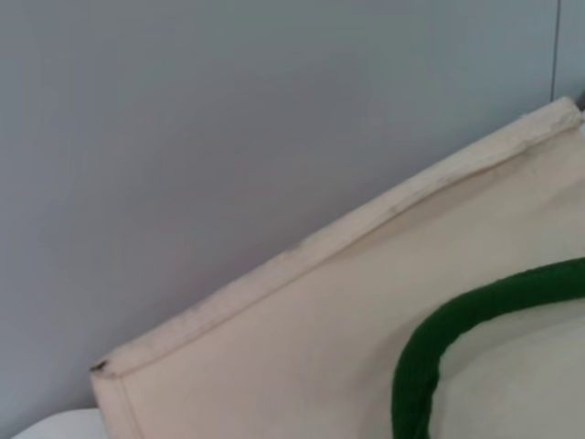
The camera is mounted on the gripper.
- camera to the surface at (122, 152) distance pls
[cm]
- around 24.1 cm
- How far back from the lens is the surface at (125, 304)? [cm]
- around 28.8 cm
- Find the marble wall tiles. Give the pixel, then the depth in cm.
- No marble wall tiles in view, so I can't say.
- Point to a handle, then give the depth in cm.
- (439, 343), 21.9 cm
